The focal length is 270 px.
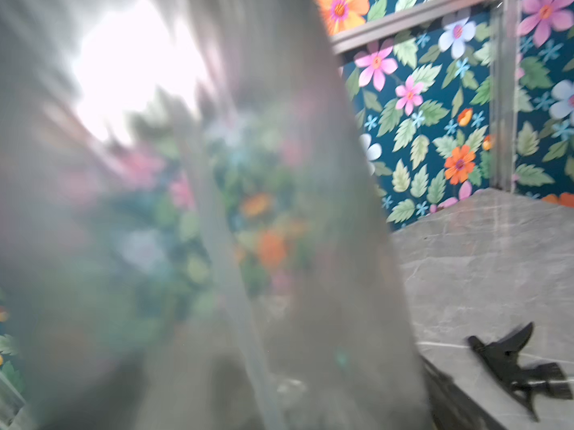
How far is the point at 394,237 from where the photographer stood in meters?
0.643

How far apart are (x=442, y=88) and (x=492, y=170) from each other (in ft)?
0.838

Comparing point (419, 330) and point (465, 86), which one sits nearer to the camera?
point (419, 330)

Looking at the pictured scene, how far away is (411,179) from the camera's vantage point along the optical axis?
654 mm

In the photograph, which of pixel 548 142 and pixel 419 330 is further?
pixel 548 142

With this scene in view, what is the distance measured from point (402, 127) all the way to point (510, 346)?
42.4 cm

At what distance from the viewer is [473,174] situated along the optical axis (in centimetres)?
69.3

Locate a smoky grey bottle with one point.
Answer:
[174, 245]

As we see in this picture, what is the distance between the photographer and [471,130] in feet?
2.142

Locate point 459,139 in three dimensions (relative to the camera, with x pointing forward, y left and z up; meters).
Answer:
(0.652, -0.405, 0.167)

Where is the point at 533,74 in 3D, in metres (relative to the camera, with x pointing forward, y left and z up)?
(0.576, -0.506, 0.271)

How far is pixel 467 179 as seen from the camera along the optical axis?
69.3 centimetres

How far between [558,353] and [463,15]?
0.581m

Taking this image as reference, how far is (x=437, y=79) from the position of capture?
59.3 centimetres

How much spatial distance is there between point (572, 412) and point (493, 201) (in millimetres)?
475

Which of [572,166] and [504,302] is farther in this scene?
[572,166]

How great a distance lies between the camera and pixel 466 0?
52.9cm

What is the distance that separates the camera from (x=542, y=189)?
2.060 ft
